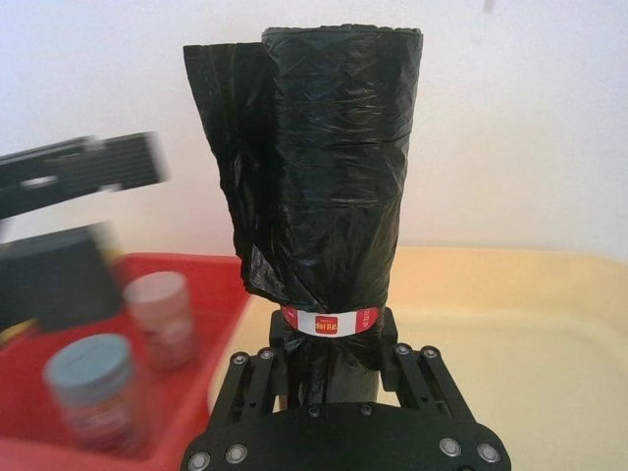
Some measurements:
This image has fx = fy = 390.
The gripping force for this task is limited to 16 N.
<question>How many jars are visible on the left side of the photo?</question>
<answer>There are two jars visible.</answer>
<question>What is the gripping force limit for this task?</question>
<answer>The gripping force limit is 16 N.</answer>
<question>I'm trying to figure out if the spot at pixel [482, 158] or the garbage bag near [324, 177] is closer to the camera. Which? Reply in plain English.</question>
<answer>For the spot at pixel [482, 158] versus the garbage bag near [324, 177], closer to the camera is the garbage bag near [324, 177].</answer>
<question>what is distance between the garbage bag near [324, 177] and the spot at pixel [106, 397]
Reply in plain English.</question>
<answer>Taking depth into account, the garbage bag near [324, 177] and the spot at pixel [106, 397] are 9.3 inches apart.</answer>
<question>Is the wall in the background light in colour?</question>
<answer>Yes, it is light.</answer>
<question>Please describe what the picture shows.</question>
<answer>A black gripper holds a roll of black plastic bags with a paper band around it, in front of a red container with two jars and a pale yellow container, while part of another dark device appears at the left.</answer>
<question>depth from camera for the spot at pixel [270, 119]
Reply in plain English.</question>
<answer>The depth of the spot at pixel [270, 119] is 4.2 inches.</answer>
